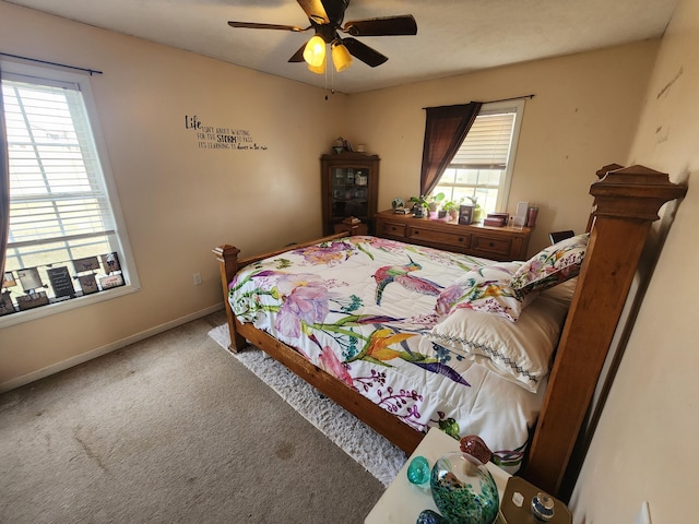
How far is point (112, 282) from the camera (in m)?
2.379
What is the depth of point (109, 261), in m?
2.359
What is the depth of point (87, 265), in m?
2.238
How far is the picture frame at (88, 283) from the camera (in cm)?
225.8
